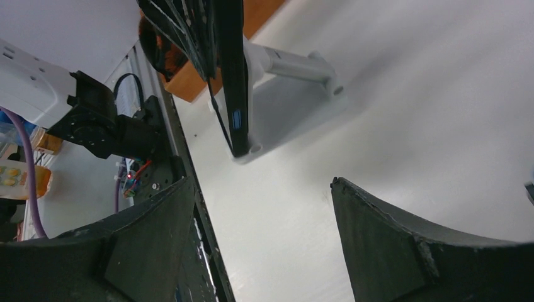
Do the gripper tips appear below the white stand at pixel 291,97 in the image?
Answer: Yes.
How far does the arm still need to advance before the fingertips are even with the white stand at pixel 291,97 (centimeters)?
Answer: 11.0 cm from the fingertips.
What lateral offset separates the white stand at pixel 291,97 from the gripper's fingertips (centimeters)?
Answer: Something like 2.5 cm right.
